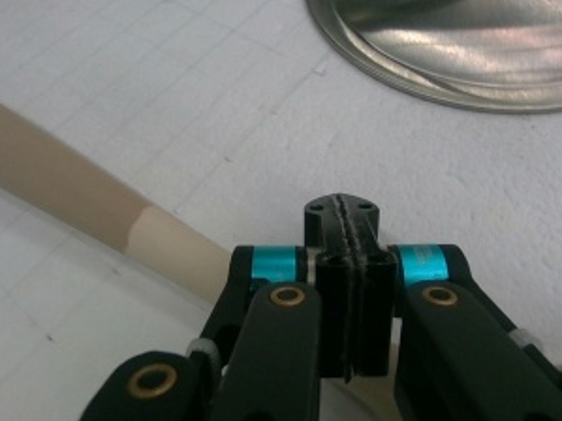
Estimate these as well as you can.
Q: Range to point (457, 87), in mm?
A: approx. 133 mm
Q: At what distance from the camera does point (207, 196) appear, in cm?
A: approx. 12.8 cm
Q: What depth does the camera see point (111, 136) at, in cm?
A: approx. 14.3 cm
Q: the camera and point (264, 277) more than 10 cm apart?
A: no
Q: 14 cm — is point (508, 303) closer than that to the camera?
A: yes
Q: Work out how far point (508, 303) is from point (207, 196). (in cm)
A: approx. 9.0 cm
